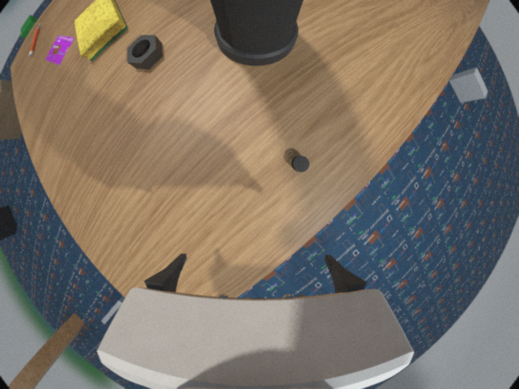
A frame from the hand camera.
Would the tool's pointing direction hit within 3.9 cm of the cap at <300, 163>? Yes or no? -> no
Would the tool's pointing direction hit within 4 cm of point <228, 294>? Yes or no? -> no
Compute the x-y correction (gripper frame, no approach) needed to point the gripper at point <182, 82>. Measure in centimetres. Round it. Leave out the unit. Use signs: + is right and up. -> (-8, 14)
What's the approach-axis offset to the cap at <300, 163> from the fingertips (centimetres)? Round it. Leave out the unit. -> 7
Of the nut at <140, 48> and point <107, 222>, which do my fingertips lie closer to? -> point <107, 222>
